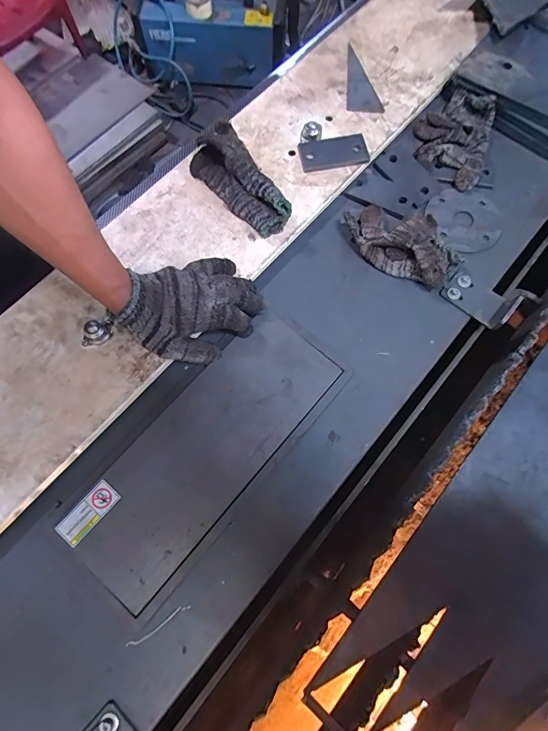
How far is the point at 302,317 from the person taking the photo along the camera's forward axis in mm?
541

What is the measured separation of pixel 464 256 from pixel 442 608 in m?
0.437

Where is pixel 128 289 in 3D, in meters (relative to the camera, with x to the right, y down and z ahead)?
(-0.163, -0.085, 0.448)

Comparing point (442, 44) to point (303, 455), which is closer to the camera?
point (303, 455)

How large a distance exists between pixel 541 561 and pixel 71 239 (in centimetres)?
55.9

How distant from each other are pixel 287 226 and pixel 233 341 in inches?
7.26

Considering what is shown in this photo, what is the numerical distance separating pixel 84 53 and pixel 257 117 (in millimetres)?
1662

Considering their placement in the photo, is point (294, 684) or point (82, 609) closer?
point (82, 609)

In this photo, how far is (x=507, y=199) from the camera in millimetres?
596

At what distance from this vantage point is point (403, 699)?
1.327 ft

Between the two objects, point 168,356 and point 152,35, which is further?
point 152,35

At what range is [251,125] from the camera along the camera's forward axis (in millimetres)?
616

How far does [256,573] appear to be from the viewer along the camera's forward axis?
1.457 feet

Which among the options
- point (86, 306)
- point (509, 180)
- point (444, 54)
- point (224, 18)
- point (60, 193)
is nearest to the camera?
point (60, 193)

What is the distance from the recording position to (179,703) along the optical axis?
42.1cm

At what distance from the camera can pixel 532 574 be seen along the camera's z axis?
0.421 metres

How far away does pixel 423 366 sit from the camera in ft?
1.710

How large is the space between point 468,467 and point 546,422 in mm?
109

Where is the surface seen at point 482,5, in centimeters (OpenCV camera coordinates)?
(35.4, -61.4, 68.0)

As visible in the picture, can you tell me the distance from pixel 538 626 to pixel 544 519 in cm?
10.4

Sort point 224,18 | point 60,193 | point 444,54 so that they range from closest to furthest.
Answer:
point 60,193 → point 444,54 → point 224,18

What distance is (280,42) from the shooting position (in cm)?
165.1

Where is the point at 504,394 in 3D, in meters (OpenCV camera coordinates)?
(0.386, 0.049, 0.683)
